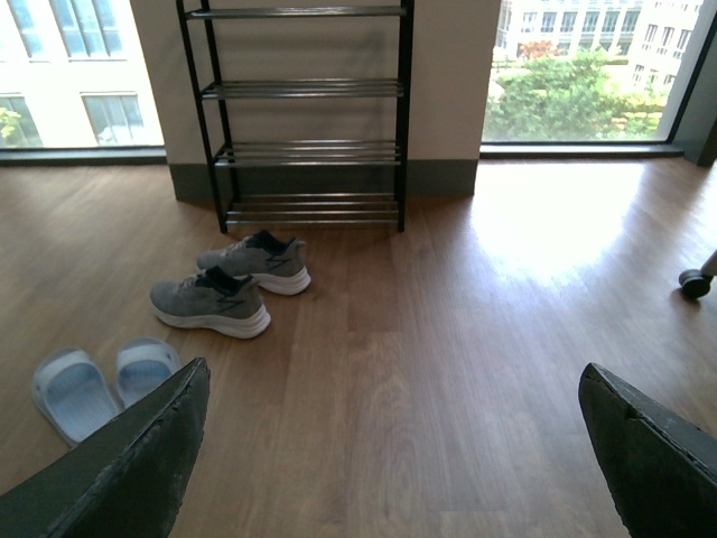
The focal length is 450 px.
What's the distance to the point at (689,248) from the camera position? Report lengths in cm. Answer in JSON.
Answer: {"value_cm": 116.1}
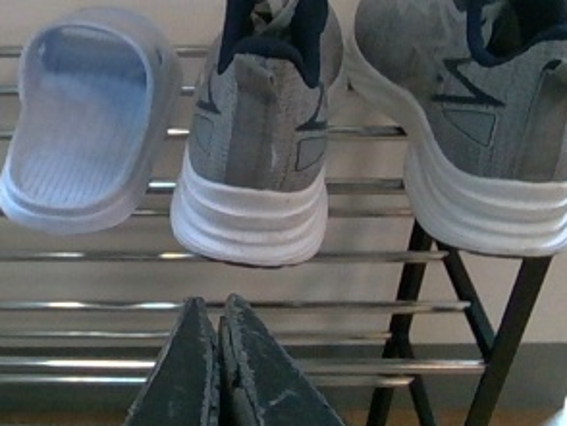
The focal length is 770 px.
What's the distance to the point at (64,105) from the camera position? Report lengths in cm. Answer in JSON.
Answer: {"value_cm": 47.3}
